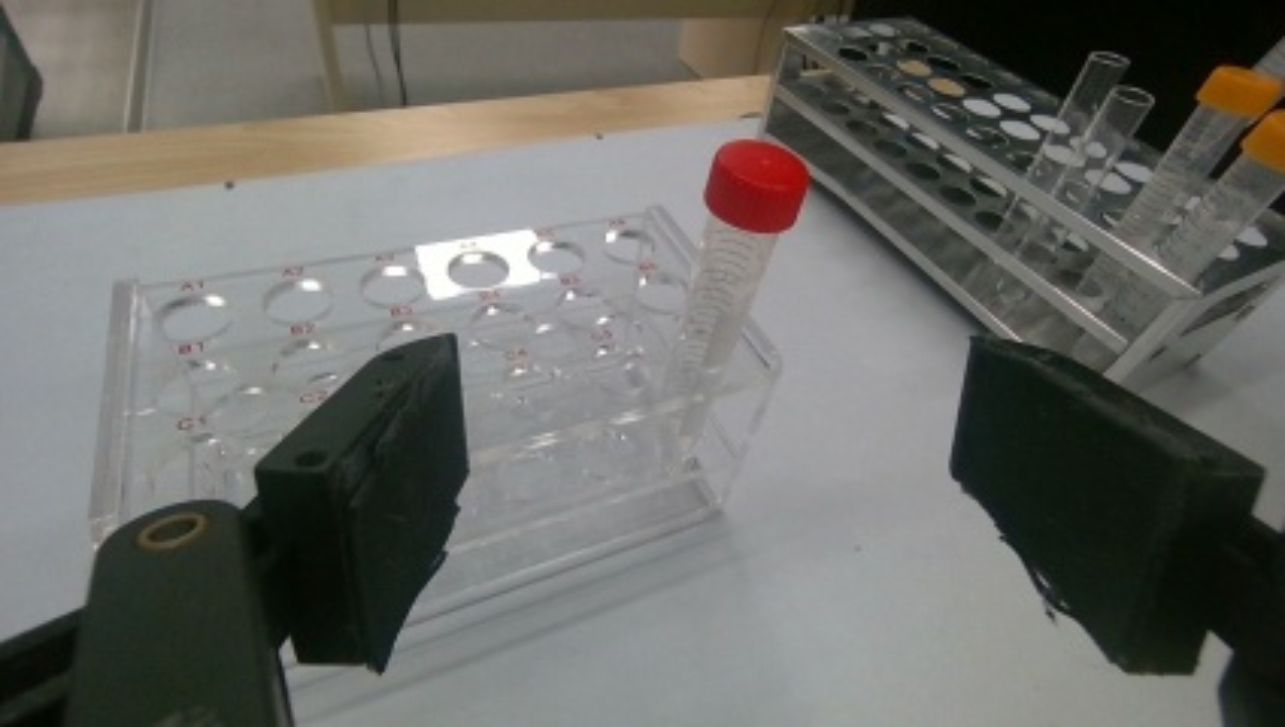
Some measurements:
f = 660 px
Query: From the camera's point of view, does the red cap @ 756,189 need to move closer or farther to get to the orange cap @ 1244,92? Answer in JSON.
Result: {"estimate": "farther"}
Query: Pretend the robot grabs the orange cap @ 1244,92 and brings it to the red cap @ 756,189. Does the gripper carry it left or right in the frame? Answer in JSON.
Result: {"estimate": "left"}
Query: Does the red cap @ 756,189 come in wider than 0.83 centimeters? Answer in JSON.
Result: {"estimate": true}
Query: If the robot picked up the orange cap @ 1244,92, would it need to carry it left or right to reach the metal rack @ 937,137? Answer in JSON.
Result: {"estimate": "left"}
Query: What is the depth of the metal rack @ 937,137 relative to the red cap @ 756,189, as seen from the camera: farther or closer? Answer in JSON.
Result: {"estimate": "farther"}
